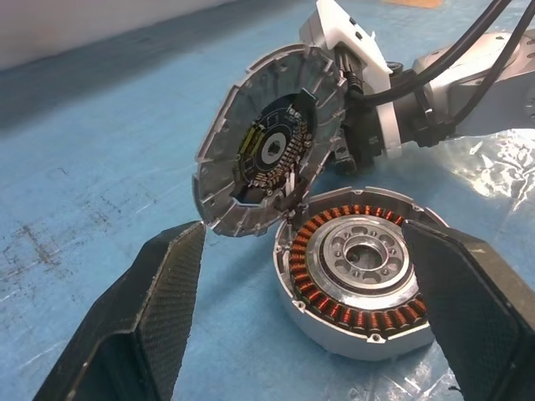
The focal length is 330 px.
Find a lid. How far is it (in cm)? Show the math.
Pixel: (264, 149)
Endpoints: (221, 234), (318, 48)
Size in pixels = √((318 - 221)² + (234 - 48)²) = 210 px
Actual size ≈ 8.8 cm
Distance from the camera = focal length × actual size / size in pixels = 330 × 8.8 / 210 = 13.8 cm
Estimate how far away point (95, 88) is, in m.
0.41
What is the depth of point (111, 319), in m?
0.06
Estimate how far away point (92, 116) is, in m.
0.37
